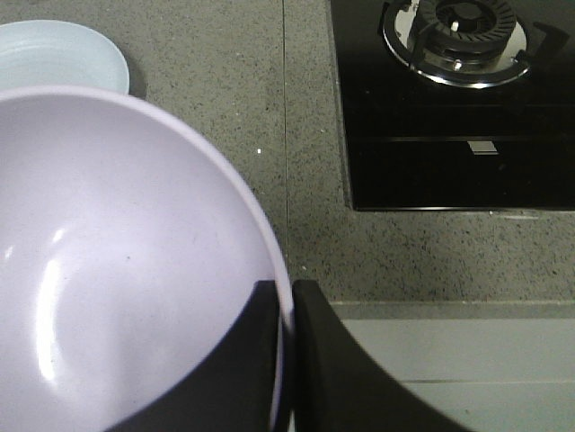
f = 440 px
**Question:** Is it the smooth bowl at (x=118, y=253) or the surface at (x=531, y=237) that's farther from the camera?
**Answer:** I'd go with the surface at (x=531, y=237).

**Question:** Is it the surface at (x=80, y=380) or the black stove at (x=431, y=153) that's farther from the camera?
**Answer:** I'd go with the black stove at (x=431, y=153).

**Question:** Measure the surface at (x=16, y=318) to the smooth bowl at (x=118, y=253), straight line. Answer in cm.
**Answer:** Estimated: 3.8 centimetres.

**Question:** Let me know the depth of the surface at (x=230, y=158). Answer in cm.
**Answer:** 43.1 centimetres or so.

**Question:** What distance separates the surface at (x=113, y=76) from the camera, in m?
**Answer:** Around 0.463 metres.

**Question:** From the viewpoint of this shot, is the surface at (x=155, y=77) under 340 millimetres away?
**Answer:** nope

